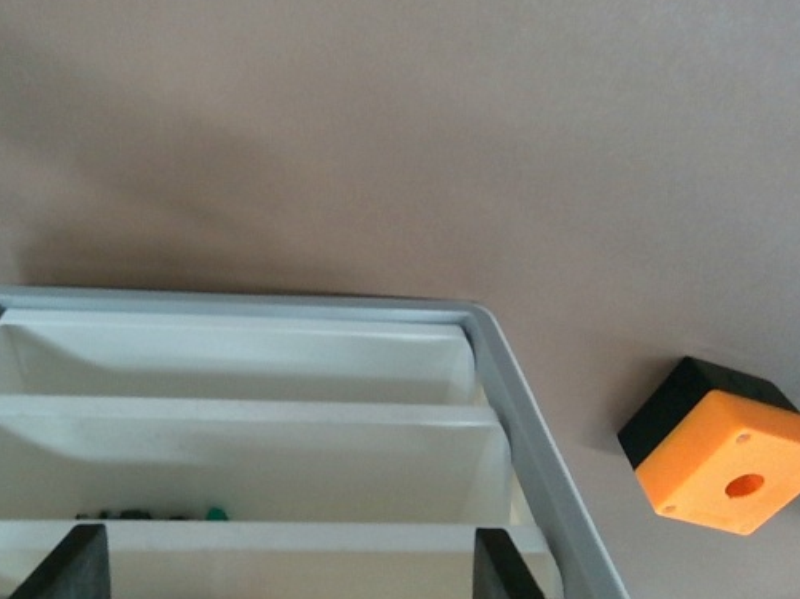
| the cube seen at (727, 446) axial distance ahead of gripper | 17.6 centimeters |
| L/R offset from the jaws to the cube seen at (727, 446) | 23.0 centimeters to the right |
